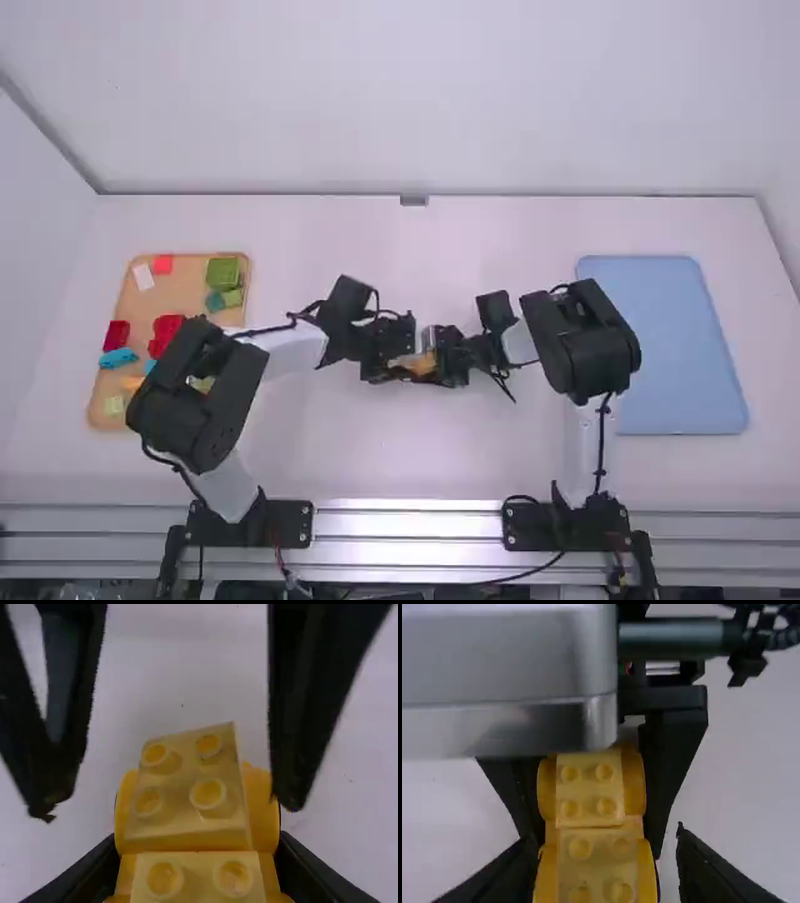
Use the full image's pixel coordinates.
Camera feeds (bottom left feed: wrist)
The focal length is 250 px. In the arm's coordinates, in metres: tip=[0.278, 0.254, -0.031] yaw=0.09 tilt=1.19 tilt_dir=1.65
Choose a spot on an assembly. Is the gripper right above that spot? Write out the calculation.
Assembly: pixel (188, 791)
Where the gripper would land: (201, 845)
Error right in the picture ≈ -0.004 m
Error up in the picture ≈ 0.002 m
Picture right, in the arm's axes = (cos(yaw), sin(yaw)) = (cos(0.09), sin(0.09)) = (0.996, 0.090)
Picture up, in the arm's axes = (-sin(yaw), cos(yaw)) = (-0.090, 0.996)
Move = error right * picture right + error up * picture up = -0.004 * (0.996, 0.090) + 0.002 * (-0.090, 0.996) = (-0.004, 0.002) m
New position = tip + move = (0.278, 0.254) + (-0.004, 0.002) = (0.274, 0.256) m
Length of the move = sqrt((-0.004)^2 + 0.002^2) = 0.004 m
Lined up (within 0.02 m)? 0.004 < 0.02, so yes
